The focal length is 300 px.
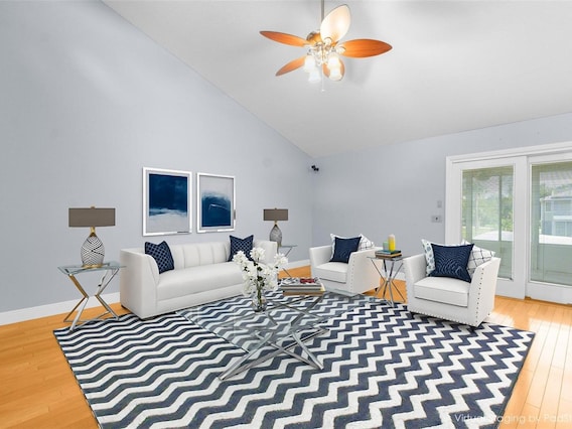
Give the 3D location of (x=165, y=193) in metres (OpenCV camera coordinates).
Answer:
(-1.84, -0.32, 4.68)

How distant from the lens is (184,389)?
2126 mm

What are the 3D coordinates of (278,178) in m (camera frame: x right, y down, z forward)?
(-0.15, -0.75, 6.30)

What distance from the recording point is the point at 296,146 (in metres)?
6.63

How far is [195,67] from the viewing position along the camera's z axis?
4940 millimetres

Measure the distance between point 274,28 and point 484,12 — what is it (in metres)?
2.33

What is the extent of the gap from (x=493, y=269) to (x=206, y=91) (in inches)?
193

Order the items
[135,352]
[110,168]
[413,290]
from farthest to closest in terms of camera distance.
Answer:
[110,168], [413,290], [135,352]

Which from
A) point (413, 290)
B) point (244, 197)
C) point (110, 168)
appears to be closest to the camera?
point (413, 290)

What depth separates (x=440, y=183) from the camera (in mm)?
4807

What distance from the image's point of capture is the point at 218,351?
2.69 meters

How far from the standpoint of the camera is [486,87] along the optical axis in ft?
12.0

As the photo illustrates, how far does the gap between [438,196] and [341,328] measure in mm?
2983

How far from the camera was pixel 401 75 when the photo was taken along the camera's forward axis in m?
3.89

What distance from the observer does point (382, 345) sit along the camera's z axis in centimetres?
271

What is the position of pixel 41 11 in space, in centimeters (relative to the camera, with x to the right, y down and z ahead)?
(-288, -240, 368)

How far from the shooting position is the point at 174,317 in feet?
11.7

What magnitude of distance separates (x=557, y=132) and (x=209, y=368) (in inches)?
194

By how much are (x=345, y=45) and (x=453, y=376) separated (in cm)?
287

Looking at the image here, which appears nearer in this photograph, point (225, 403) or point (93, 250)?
point (225, 403)

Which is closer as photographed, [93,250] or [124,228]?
[93,250]

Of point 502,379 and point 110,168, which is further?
point 110,168

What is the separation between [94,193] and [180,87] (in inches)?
82.6
